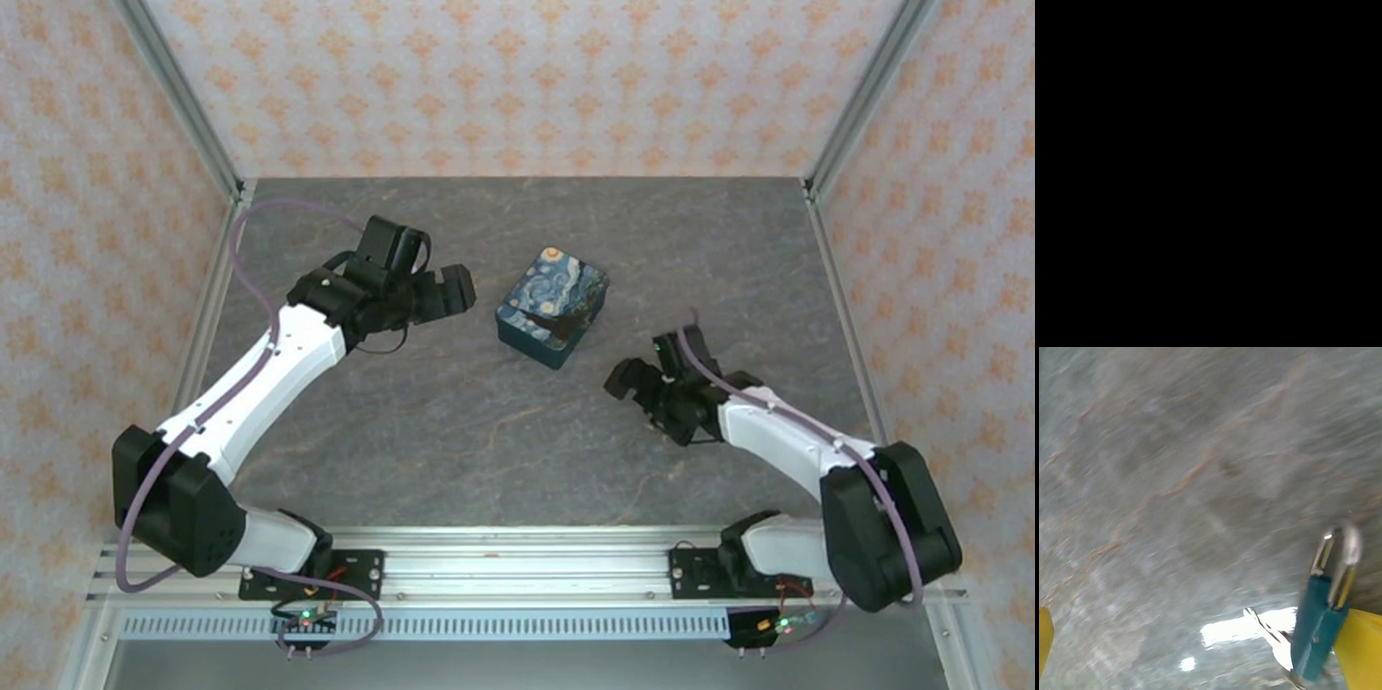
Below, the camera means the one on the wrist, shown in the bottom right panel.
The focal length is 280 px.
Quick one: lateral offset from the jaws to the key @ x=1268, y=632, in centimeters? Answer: That's 3.1 cm right.
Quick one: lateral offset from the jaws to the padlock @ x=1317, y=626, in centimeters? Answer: That's 3.9 cm right.
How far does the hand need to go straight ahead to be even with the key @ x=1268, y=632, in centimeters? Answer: Something like 1.1 cm.
